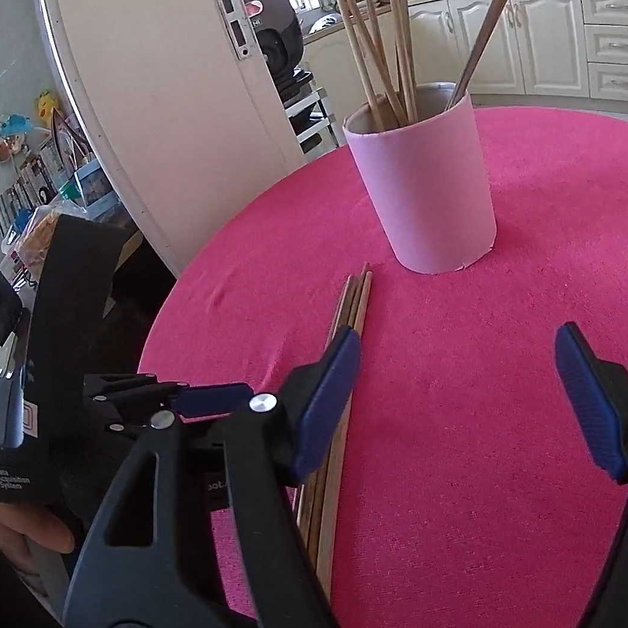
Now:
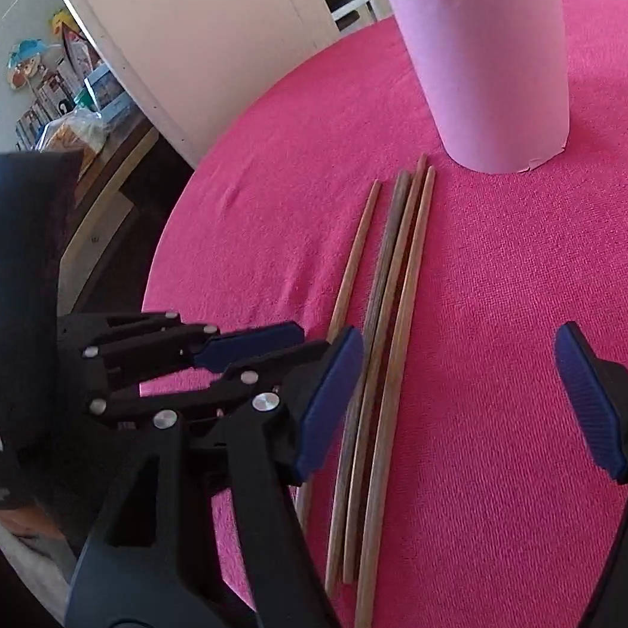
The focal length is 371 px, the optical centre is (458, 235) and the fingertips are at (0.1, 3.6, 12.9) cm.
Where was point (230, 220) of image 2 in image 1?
[219, 318]
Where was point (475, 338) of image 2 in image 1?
[426, 398]
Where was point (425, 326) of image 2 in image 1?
[384, 392]
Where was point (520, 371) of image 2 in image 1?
[464, 419]
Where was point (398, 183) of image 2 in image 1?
[352, 285]
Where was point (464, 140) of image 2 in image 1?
[410, 248]
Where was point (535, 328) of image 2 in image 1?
[474, 386]
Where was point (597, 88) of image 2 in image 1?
[521, 194]
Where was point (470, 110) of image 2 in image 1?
[410, 223]
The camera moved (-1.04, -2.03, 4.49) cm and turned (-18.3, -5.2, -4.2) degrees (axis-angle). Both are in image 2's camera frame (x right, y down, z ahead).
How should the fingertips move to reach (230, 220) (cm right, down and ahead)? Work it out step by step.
Same point in image 1: (219, 318)
Lens distortion: too large to triangulate
Depth by eye ≈ 23.4 cm
Right of the camera ≈ -16.7 cm
Down from the camera ≈ -1.1 cm
Offset = (right, down, depth) - fingertips = (-16.7, -1.1, 23.4) - (0.1, 3.6, 12.9) = (-16.8, -4.7, 10.5) cm
Between the fingers? no
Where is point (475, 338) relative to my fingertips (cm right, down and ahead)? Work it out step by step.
Same point in image 1: (426, 398)
Lens distortion: too large to triangulate
Depth by eye ≈ 15.3 cm
Right of the camera ≈ 0.7 cm
Down from the camera ≈ 4.4 cm
Offset = (right, down, depth) - fingertips = (0.7, 4.4, 15.3) - (0.1, 3.6, 12.9) = (0.6, 0.8, 2.4) cm
Between the fingers? no
